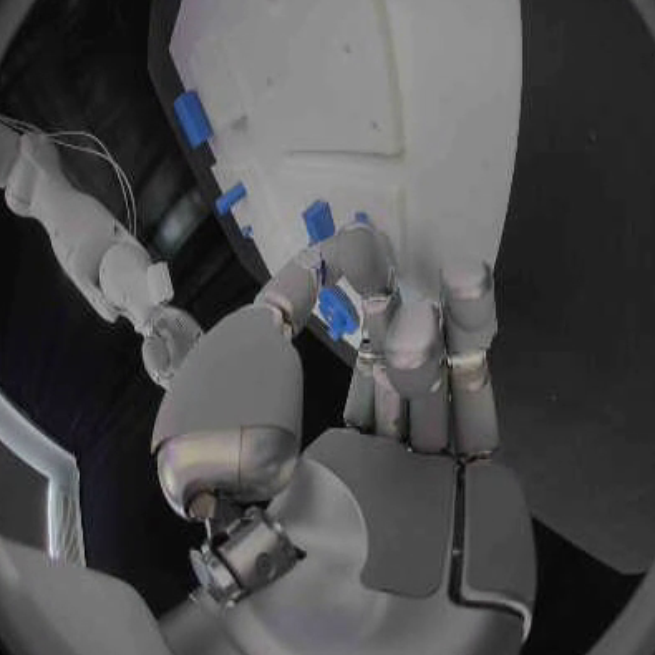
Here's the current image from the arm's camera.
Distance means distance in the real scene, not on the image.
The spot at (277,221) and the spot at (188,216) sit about 111.3 centimetres from each other.
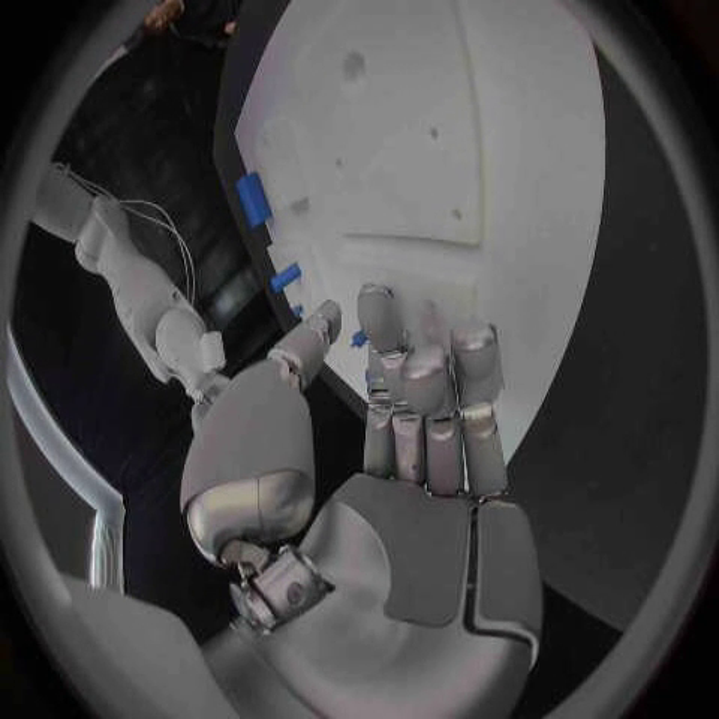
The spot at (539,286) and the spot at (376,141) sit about 10.1 centimetres from each other.
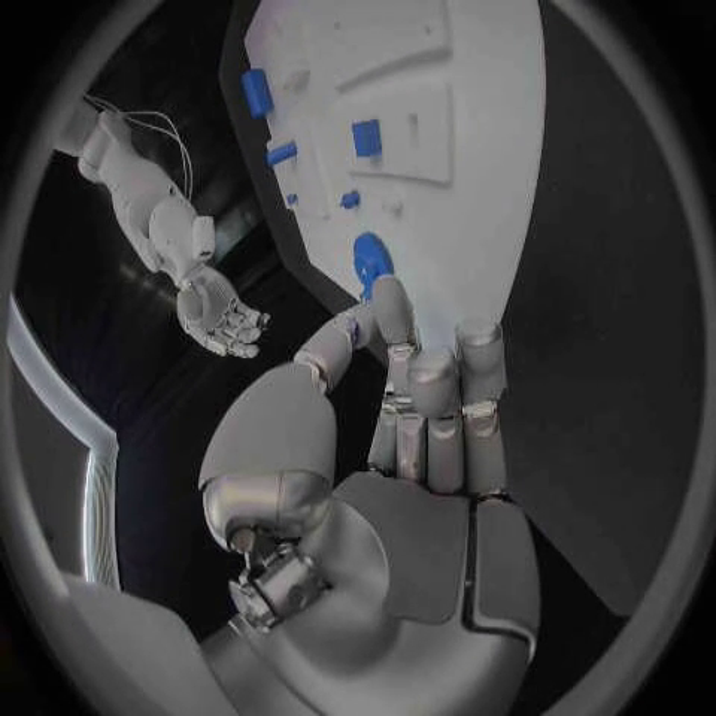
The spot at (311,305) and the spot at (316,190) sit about 82.5 centimetres from each other.
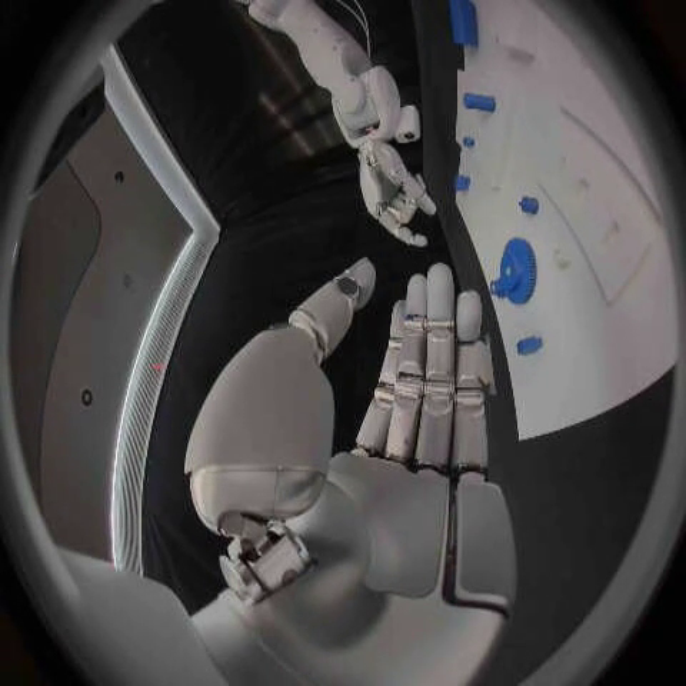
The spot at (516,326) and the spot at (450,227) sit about 32.9 centimetres from each other.
